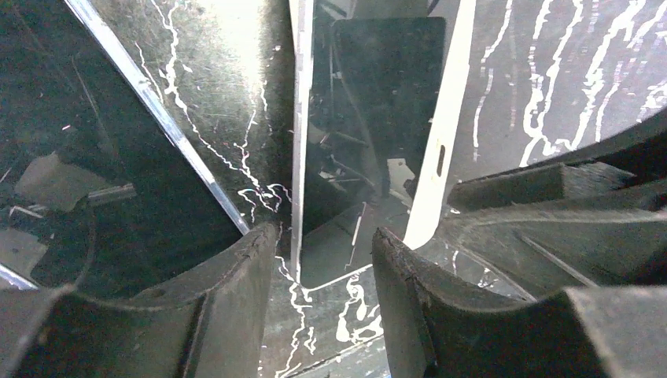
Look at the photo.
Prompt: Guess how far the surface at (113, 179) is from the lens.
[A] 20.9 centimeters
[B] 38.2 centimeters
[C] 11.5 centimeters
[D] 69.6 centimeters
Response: C

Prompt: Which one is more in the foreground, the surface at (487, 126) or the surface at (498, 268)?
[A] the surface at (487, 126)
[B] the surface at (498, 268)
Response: B

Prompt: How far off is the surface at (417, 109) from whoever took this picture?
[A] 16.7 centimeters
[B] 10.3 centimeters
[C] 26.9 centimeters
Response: A

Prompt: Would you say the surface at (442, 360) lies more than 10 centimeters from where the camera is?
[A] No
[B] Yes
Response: A

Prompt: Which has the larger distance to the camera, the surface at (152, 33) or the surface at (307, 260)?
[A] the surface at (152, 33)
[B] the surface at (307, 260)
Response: B

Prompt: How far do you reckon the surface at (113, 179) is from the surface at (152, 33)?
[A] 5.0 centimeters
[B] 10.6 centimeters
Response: A

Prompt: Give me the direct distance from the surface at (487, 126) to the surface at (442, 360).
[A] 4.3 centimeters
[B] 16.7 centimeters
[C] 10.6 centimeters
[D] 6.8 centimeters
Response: B

